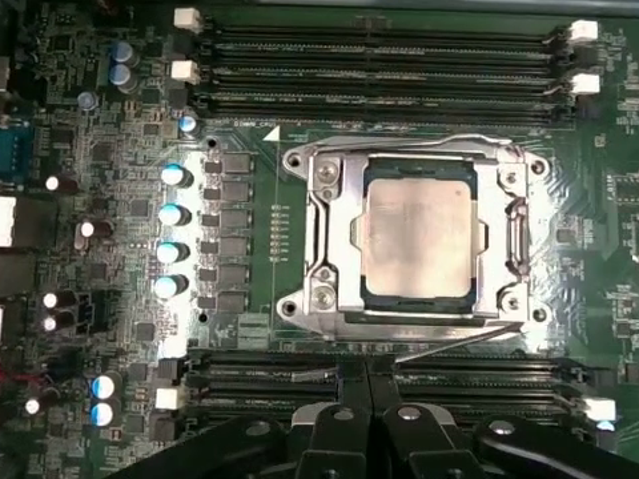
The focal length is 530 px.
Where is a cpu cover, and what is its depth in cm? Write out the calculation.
Position in the image: (333, 229)
Endpoints: (306, 233), (529, 243)
Size in the image = sqrt((529 - 306)**2 + (243 - 233)**2) = 223 px
Actual size ~ 8.3 cm
Distance from the camera = focal length * actual size / size in the image = 530 * 8.3 / 223 = 19.7 cm
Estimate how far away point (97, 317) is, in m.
0.194
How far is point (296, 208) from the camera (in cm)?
20.2
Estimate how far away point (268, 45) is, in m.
0.208
